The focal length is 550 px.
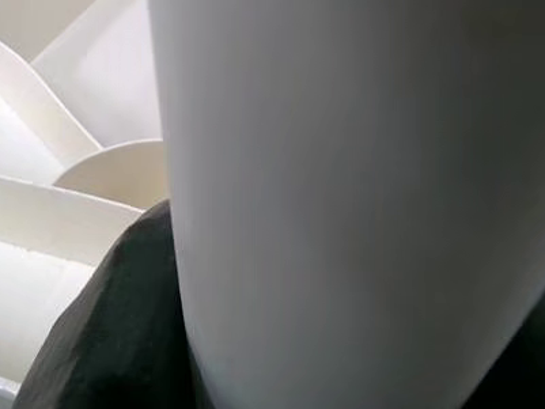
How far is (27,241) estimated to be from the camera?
18.0 cm

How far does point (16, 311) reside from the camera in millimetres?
166

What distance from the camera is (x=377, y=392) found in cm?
5.6

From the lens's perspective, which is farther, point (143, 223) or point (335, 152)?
point (143, 223)

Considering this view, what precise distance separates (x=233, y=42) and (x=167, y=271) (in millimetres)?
28

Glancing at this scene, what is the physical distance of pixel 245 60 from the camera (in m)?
0.05

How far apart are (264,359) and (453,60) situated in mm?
34

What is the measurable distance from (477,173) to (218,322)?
30 mm

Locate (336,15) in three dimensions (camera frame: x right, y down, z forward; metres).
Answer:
(0.005, -0.016, 0.044)

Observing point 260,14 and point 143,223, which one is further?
point 143,223

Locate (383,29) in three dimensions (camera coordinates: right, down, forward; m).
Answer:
(0.009, -0.014, 0.044)

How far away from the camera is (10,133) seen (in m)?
0.21

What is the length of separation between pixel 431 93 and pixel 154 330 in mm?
37

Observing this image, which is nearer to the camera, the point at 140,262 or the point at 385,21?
the point at 385,21

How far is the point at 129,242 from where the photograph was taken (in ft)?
0.23

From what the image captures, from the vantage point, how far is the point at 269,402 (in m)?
0.06

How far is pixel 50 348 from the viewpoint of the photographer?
61 millimetres

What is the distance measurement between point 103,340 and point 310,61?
0.04m

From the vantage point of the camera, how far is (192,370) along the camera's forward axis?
0.06 metres

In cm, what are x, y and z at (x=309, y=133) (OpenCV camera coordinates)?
(0.3, -0.7, 5.1)

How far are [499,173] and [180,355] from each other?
0.125ft
